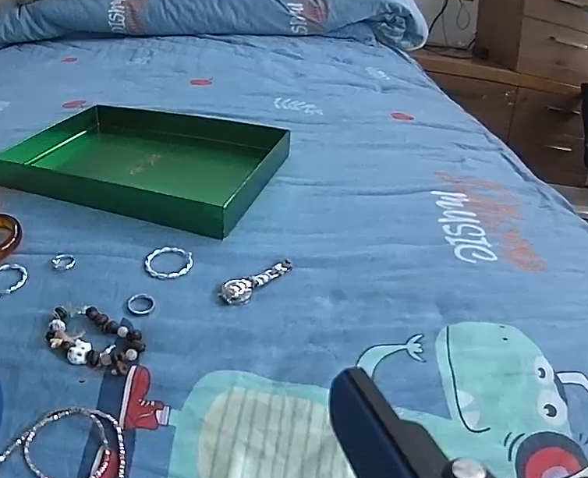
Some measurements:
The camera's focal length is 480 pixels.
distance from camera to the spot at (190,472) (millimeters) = 246
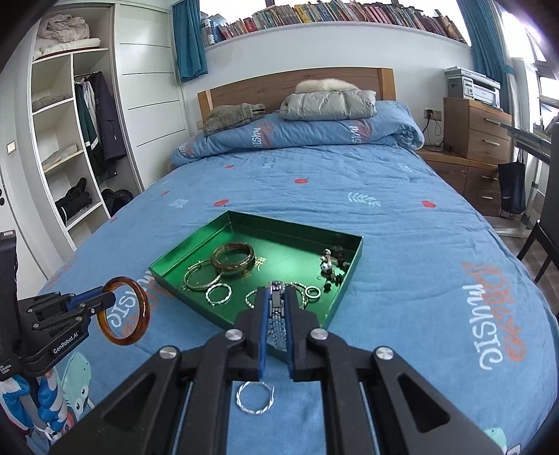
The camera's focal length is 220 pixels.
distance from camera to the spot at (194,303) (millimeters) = 261
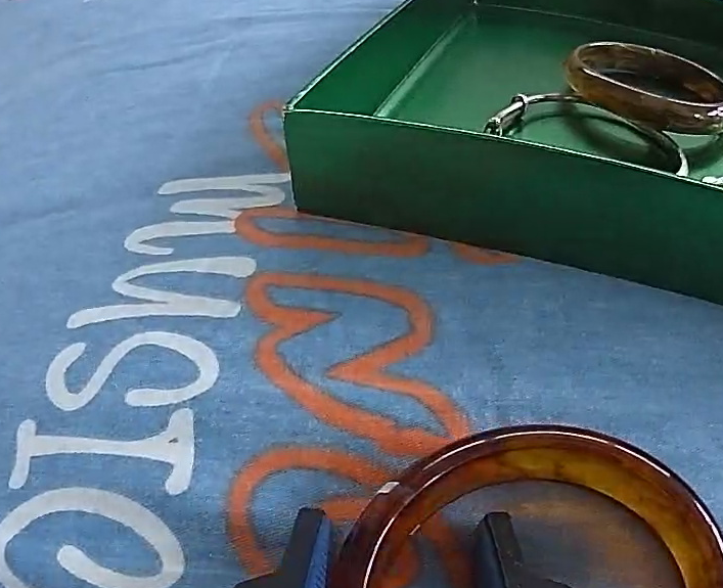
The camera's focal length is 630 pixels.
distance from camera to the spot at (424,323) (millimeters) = 154
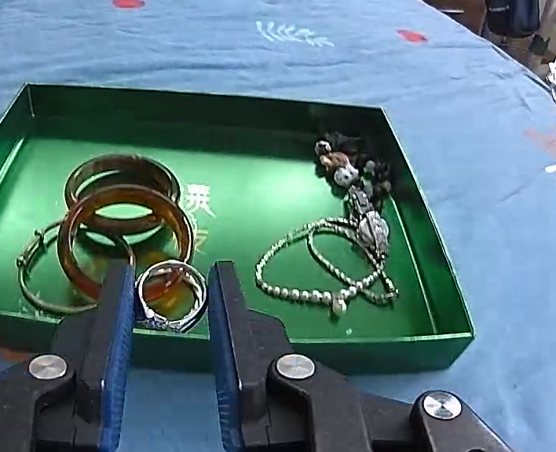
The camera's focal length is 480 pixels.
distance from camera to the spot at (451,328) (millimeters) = 263
